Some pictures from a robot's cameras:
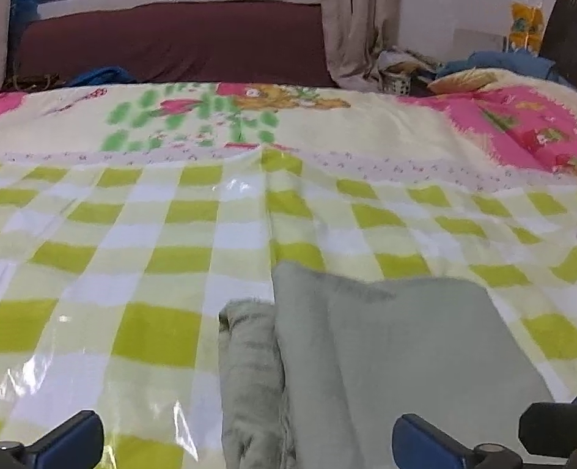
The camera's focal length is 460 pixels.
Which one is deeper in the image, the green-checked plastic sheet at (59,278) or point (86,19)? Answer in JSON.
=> {"estimate": "point (86,19)"}
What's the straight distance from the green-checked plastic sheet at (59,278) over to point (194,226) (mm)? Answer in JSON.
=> {"estimate_mm": 154}
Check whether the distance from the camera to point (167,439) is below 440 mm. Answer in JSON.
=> {"estimate": true}
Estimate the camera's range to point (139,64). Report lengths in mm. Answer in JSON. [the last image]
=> {"estimate_mm": 2015}
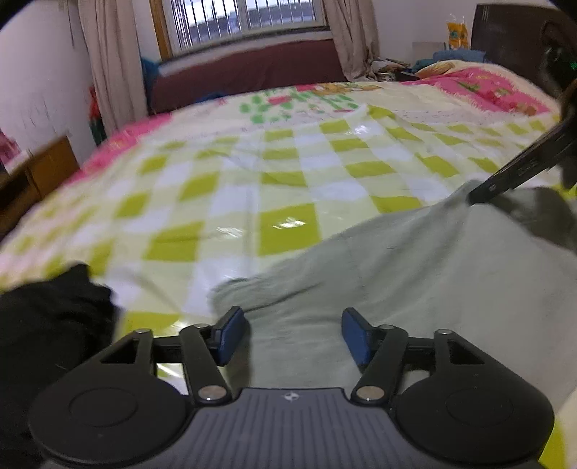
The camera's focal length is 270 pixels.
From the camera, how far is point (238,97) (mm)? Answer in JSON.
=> {"estimate_mm": 1001}
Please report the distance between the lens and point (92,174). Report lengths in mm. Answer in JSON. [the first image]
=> {"estimate_mm": 577}
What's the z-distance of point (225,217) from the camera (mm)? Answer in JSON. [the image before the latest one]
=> {"estimate_mm": 475}
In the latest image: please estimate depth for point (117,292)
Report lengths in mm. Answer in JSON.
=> {"estimate_mm": 199}
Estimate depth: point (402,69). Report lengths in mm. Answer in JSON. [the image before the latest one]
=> {"estimate_mm": 2060}
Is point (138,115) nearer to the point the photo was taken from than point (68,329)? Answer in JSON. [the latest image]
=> {"estimate": false}
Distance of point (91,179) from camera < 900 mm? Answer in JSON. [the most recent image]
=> {"estimate": true}
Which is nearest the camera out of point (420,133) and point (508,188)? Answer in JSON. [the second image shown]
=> {"estimate": "point (508,188)"}
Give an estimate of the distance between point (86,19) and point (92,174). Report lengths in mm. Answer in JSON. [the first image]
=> {"estimate_mm": 1860}
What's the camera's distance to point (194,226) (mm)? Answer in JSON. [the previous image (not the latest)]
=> {"estimate_mm": 455}
